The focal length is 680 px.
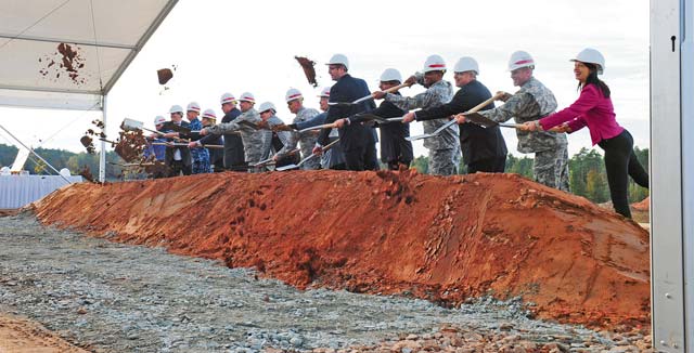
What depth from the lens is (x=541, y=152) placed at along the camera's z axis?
23.2 ft

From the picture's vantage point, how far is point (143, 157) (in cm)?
1702

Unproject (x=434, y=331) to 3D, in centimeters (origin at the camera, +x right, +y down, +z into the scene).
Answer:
(59, 105, 456)

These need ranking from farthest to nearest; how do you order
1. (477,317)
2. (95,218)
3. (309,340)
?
(95,218) > (477,317) > (309,340)

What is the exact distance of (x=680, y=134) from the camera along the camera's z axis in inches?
143

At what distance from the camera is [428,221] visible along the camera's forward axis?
694cm

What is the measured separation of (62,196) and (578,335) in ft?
46.6

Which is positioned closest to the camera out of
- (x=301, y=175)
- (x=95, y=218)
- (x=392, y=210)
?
(x=392, y=210)

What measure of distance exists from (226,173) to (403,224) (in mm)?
5007

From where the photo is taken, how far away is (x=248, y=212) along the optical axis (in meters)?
9.41

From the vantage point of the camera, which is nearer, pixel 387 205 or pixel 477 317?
pixel 477 317

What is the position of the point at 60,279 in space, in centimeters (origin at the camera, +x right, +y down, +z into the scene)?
(-275, 99, 650)

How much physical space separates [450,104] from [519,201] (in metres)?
1.84

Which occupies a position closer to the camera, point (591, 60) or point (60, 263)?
point (591, 60)

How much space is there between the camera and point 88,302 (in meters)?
5.45

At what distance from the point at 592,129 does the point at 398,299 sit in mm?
2413

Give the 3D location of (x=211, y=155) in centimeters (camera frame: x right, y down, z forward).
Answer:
(-306, -48, 1538)

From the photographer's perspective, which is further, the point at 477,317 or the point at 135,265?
the point at 135,265

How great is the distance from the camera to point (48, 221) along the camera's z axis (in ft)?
47.7

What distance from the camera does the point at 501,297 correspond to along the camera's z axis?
5.66 meters

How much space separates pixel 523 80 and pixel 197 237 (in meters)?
5.11

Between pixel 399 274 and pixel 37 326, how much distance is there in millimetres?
3251

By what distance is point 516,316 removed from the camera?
530 centimetres
